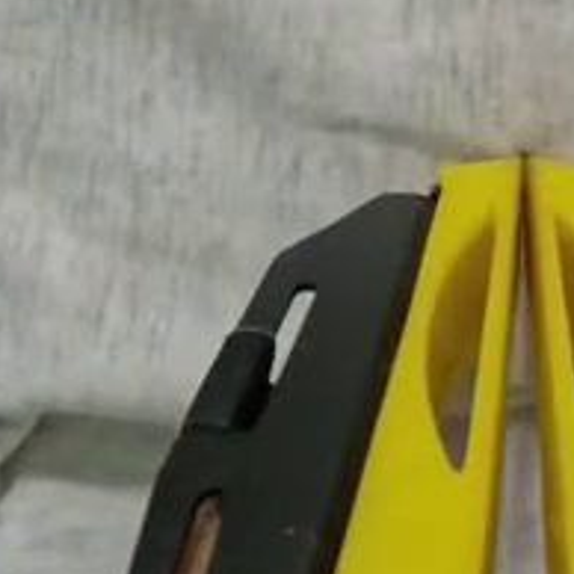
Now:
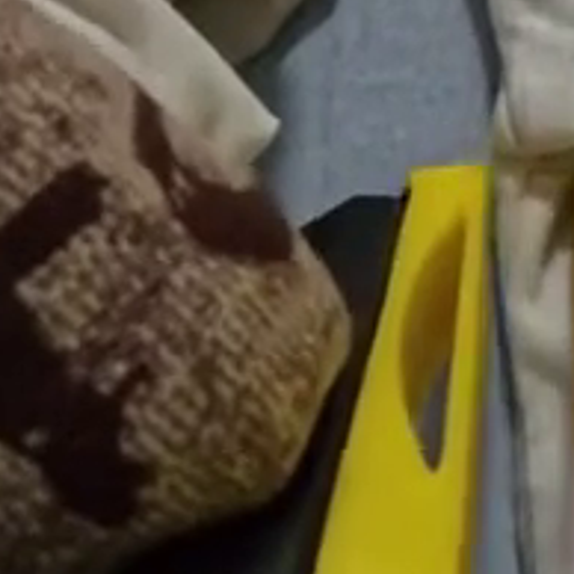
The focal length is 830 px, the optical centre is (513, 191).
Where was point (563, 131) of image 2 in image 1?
out of view
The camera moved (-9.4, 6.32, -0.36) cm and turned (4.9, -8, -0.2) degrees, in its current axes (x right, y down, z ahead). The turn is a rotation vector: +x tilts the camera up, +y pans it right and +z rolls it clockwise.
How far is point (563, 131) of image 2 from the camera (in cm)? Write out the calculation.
Match in image 1: out of view, so can't triangulate
Estimated depth: about 15.3 cm
